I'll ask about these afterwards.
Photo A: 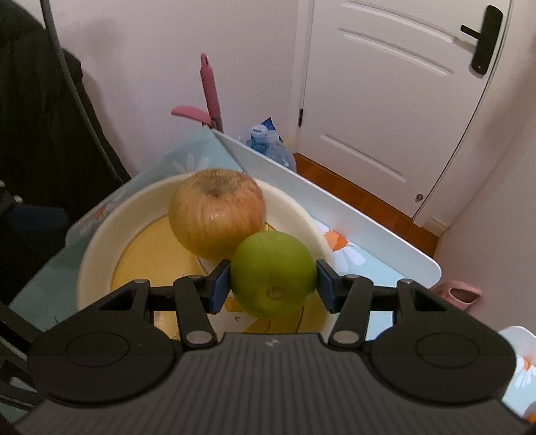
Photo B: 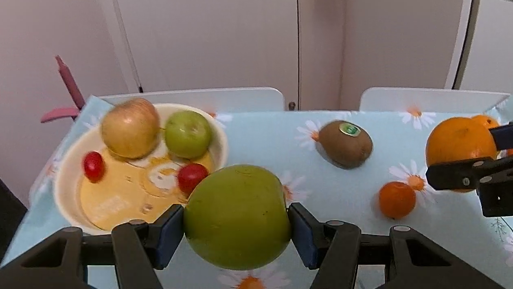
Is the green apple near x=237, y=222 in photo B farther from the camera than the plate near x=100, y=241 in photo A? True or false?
False.
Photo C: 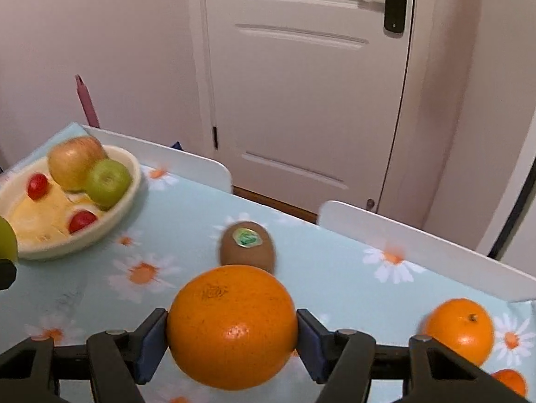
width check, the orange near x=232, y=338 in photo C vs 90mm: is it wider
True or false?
False.
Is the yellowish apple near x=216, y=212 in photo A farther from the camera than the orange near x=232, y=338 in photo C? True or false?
True.
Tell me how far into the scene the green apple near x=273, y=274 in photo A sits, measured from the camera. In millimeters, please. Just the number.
114
